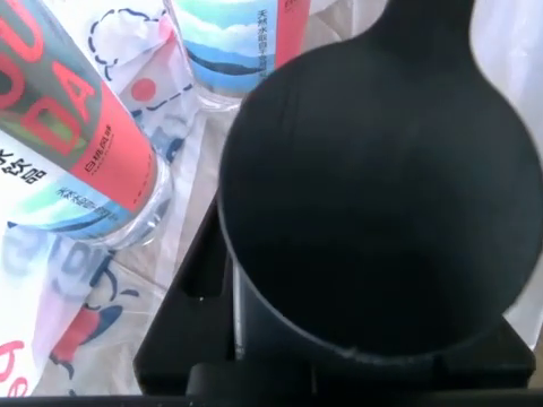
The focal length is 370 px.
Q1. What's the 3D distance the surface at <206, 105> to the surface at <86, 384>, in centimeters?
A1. 15.1 cm

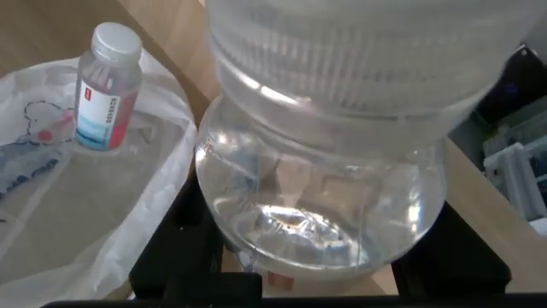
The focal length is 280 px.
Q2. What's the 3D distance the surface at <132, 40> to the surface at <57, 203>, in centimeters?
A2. 20.8 cm

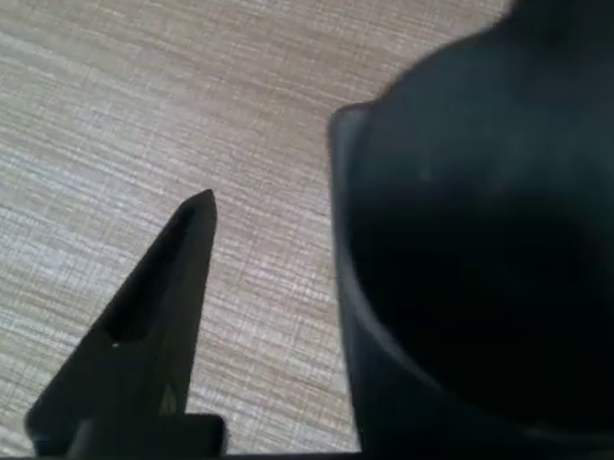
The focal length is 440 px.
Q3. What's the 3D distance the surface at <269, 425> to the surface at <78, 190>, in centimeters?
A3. 12.6 cm

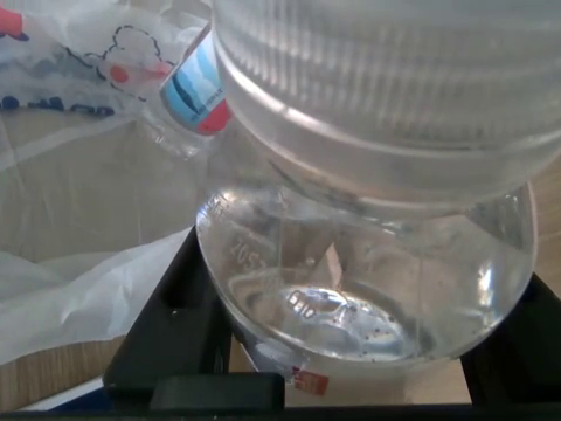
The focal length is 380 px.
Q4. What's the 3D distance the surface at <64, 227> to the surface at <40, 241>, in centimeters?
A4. 1.6 cm

